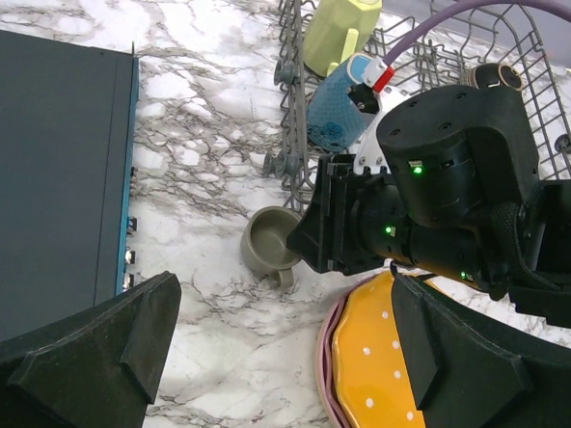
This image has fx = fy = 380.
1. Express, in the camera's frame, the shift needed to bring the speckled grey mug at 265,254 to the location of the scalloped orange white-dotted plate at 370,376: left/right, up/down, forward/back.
10.7 centimetres to the right, then 11.7 centimetres down, then 4.3 centimetres back
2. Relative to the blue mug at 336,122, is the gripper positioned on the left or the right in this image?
left
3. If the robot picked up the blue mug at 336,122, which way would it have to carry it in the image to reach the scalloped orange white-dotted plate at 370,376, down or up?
down
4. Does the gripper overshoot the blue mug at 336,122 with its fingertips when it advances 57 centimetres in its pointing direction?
yes
